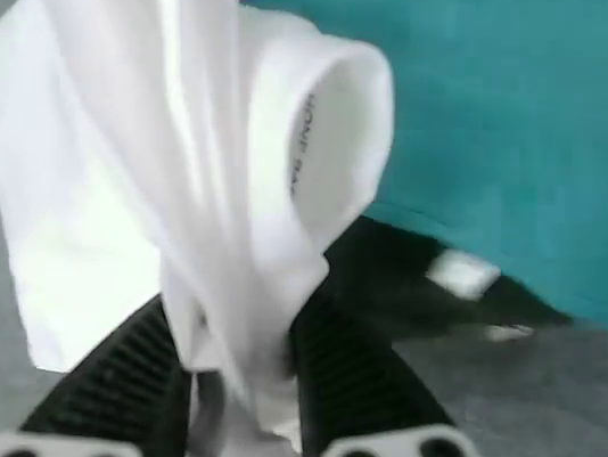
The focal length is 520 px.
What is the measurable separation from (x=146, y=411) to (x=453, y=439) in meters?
0.049

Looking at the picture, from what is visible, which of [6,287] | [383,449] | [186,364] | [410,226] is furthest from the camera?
[6,287]

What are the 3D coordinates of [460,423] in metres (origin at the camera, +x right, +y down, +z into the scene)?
(0.071, 0.089, 0.243)

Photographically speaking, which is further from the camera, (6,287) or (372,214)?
(6,287)

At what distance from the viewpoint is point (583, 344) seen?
234 millimetres

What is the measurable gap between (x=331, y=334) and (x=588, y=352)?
177 mm

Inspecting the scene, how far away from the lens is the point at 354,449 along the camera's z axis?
7.8 cm

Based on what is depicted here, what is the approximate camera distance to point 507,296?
0.169 m

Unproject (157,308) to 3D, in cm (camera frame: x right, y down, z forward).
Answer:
(-3.1, 1.7, 11.0)

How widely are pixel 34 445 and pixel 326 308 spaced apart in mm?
62

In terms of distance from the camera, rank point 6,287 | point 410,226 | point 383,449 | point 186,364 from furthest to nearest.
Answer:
point 6,287 → point 410,226 → point 186,364 → point 383,449

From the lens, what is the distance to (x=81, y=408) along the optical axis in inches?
3.28

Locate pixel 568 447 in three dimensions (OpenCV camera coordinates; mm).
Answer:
(122, 101, 249)

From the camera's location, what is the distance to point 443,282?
0.538ft

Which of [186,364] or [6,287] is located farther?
[6,287]

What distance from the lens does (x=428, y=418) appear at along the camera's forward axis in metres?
0.086

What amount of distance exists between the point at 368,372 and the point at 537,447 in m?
0.194

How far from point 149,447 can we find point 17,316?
0.574ft

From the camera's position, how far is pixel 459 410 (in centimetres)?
24.2

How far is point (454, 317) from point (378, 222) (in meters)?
0.039

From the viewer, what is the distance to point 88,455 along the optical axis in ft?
0.238

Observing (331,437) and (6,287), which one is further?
(6,287)

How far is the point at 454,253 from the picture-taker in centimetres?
16.2
